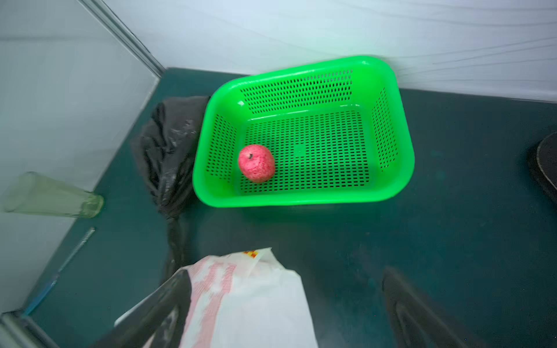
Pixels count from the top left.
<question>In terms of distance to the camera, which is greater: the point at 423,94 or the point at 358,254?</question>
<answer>point at 423,94</answer>
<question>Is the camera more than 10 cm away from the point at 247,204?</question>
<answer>Yep.</answer>
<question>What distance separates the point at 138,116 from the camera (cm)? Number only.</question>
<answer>65</answer>
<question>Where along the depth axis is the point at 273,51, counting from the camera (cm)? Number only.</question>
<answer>47</answer>
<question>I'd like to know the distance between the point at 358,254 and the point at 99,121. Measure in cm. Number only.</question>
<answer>75</answer>
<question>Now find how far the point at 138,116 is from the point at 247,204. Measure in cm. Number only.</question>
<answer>58</answer>
